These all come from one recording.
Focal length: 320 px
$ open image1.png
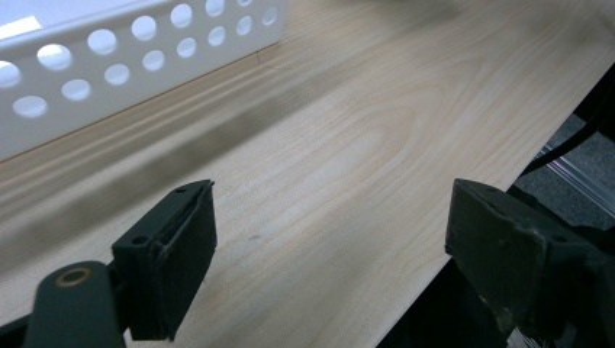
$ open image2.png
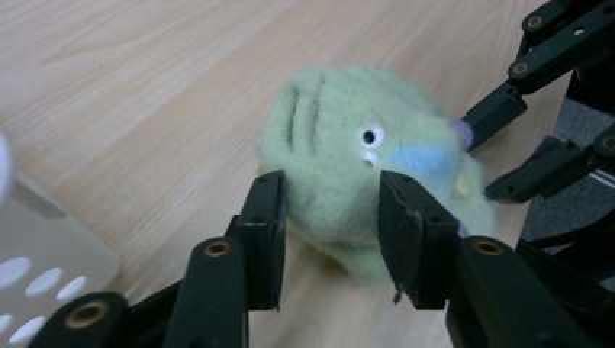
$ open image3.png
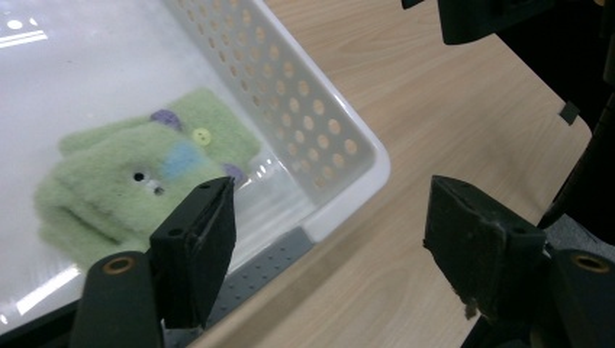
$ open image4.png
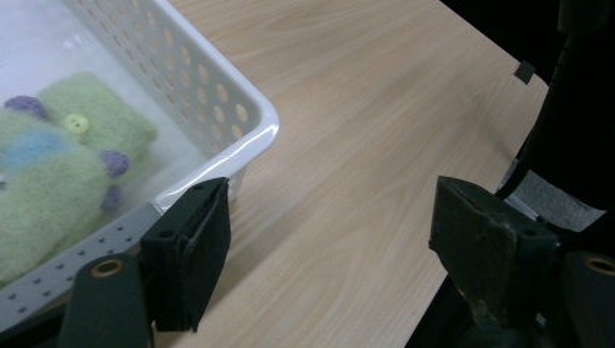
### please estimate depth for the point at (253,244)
19.4 cm

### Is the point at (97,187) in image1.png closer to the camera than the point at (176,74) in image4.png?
yes

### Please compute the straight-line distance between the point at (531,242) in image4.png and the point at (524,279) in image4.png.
0.8 cm

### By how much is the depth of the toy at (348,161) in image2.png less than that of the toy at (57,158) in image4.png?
4.0 cm

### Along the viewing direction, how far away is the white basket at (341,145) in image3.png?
18.2 cm

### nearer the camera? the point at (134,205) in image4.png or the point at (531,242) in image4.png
the point at (531,242) in image4.png

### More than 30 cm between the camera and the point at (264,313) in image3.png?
no

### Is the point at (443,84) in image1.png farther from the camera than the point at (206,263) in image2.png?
yes

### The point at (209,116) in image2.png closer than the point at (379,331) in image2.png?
no

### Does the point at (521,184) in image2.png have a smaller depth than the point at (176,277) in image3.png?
no

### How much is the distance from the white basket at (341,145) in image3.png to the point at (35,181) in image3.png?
17.6 cm

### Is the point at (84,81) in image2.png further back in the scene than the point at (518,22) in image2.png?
no

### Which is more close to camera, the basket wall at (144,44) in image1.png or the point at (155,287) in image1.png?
the point at (155,287) in image1.png

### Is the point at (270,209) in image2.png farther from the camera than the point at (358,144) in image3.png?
no

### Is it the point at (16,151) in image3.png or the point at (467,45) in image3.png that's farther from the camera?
the point at (467,45) in image3.png

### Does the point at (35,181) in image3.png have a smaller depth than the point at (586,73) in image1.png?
yes

